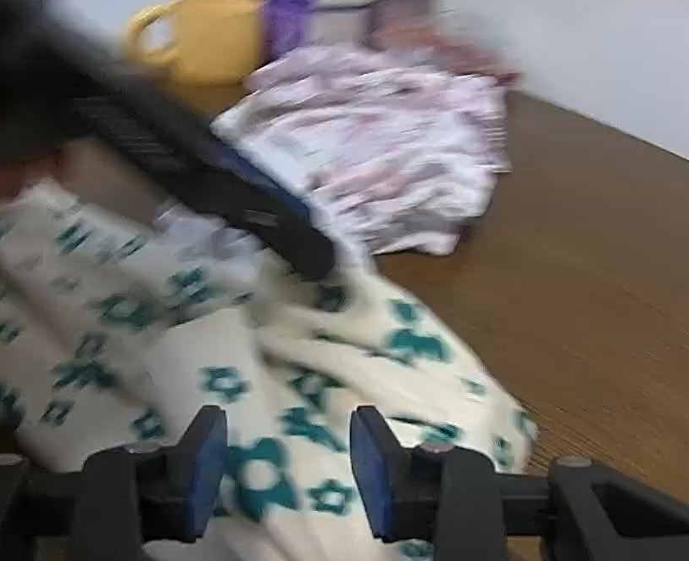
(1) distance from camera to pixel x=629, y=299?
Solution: 38.4 cm
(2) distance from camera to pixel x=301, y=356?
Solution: 23.5 cm
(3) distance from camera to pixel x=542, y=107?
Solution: 68.1 cm
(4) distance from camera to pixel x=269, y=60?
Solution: 66.5 cm
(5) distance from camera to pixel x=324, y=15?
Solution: 63.1 cm
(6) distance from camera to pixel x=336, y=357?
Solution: 23.1 cm
